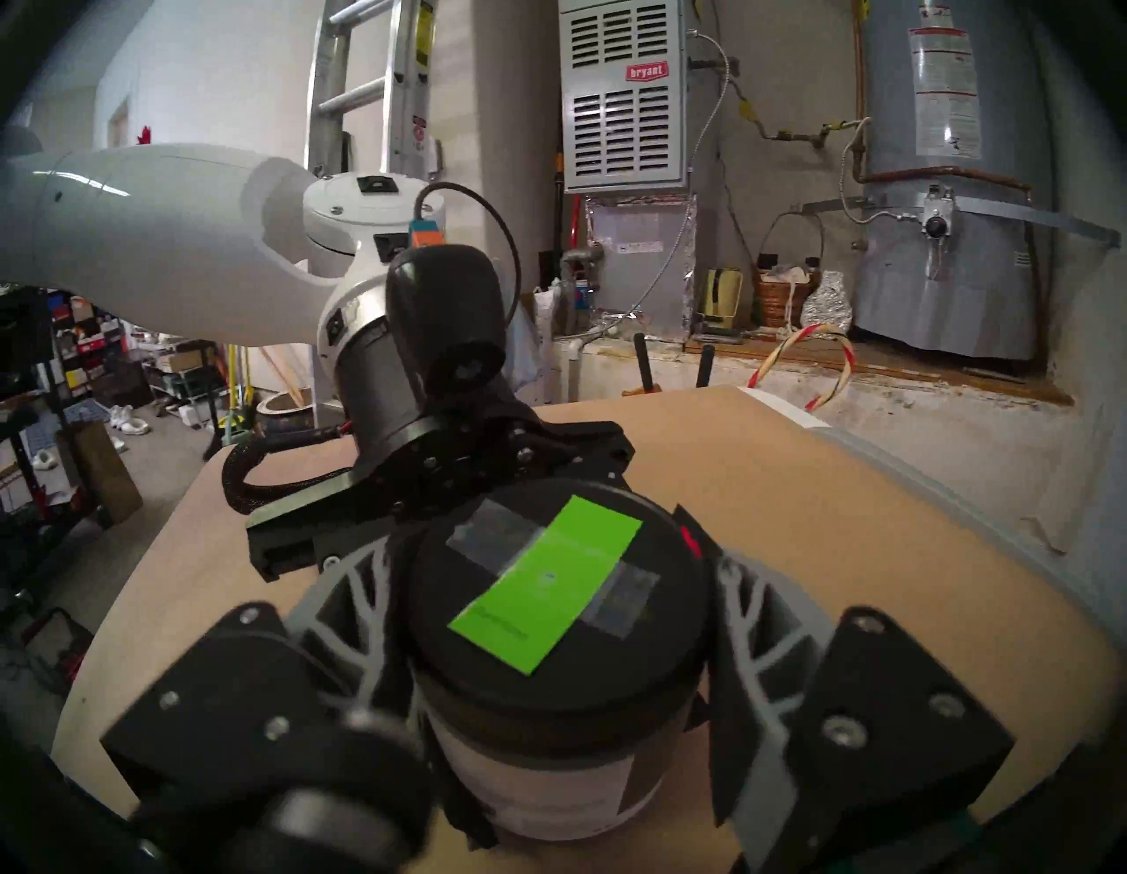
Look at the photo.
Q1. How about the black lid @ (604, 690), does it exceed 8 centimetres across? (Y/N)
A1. N

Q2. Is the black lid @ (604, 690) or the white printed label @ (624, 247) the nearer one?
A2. the black lid

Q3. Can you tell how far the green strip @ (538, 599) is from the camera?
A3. roughly 8.6 centimetres

